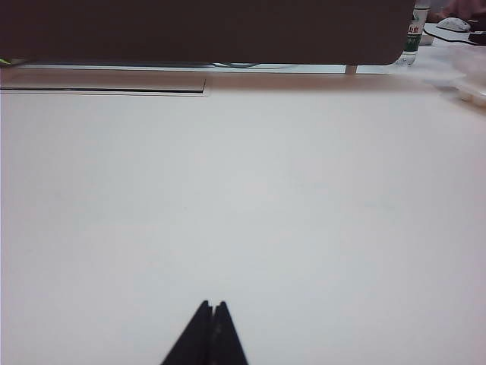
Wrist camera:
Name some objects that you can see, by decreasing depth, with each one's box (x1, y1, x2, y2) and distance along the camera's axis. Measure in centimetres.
- clear plastic bottle: [396, 0, 431, 65]; 75.3 cm
- dark brown panel: [0, 0, 414, 65]; 69.8 cm

